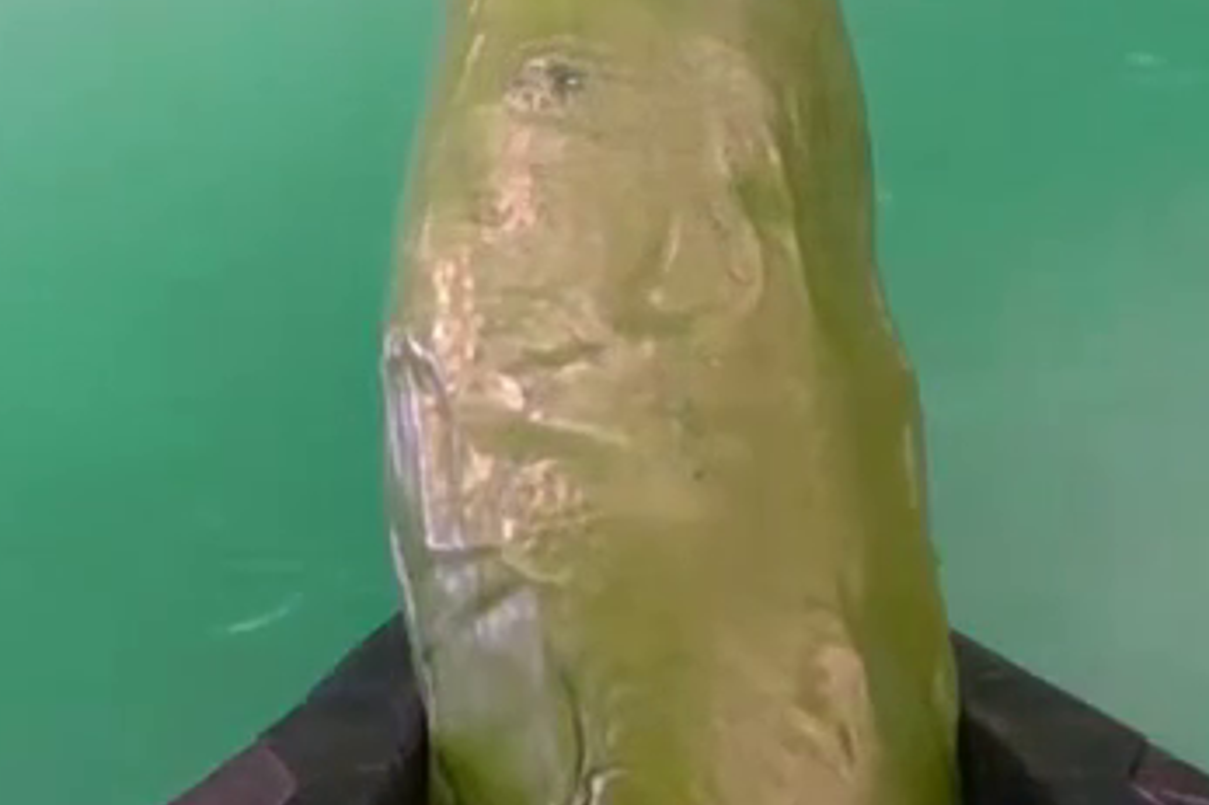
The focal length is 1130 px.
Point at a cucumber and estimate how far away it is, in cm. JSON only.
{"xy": [663, 486], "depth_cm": 7.6}
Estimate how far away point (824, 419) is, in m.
0.078
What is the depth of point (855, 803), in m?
0.072
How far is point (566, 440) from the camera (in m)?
0.078
